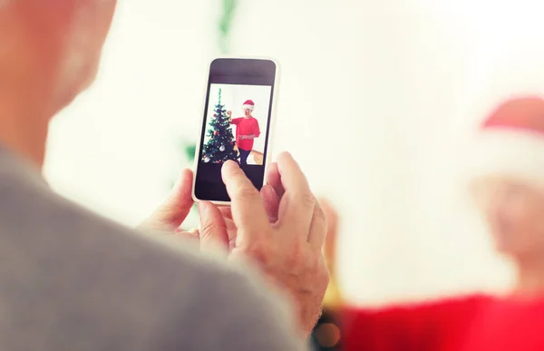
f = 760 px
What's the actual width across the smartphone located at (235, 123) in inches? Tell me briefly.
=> About 2.2 in.
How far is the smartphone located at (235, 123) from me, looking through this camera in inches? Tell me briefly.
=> Its depth is about 24.9 in.
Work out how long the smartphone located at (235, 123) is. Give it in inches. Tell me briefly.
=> around 4.8 in
